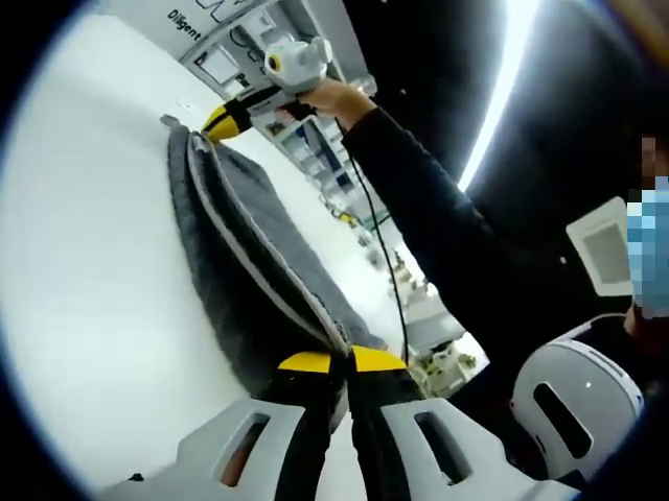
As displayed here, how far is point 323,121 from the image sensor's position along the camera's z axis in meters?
2.70

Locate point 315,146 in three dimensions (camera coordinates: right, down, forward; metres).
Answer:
(-0.424, -1.865, 3.679)

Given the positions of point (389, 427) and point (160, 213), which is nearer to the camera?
point (389, 427)

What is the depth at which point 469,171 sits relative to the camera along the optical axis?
2.63 m

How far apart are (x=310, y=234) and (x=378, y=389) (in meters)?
0.44

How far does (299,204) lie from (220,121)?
1.316 feet

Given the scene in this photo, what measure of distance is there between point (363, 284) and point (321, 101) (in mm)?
474

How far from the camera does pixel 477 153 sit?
2191 mm

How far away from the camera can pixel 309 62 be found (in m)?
0.20

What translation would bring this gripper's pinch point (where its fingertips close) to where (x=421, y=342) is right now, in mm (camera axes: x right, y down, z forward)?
(444, 442, 931)

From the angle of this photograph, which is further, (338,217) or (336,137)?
(336,137)

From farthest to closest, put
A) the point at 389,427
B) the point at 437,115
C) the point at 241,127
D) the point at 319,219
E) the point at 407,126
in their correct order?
the point at 407,126 > the point at 437,115 > the point at 319,219 > the point at 241,127 > the point at 389,427

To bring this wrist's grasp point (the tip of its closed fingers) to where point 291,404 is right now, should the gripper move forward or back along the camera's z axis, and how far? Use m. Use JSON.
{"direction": "back", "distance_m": 0.064}

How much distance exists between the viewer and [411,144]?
29.2 cm

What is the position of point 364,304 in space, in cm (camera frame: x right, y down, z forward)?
(5.4, 11.5, 46.5)

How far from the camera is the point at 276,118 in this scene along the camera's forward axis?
0.806ft

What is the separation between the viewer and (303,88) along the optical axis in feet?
0.74

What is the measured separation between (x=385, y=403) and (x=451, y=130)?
12.258 feet

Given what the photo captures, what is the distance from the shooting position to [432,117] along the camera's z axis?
112.09 inches

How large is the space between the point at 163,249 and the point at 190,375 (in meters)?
0.08

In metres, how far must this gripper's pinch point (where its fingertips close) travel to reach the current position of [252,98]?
0.28

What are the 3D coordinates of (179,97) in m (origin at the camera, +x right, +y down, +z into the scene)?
(-0.316, -0.303, 0.273)

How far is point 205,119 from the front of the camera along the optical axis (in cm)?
34.2

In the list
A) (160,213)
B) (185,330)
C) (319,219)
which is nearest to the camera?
(185,330)

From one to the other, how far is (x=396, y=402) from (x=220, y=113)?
327 mm

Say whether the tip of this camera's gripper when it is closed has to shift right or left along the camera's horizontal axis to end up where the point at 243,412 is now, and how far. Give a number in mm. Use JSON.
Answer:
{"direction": "left", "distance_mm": 30}

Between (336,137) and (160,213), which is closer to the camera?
(160,213)
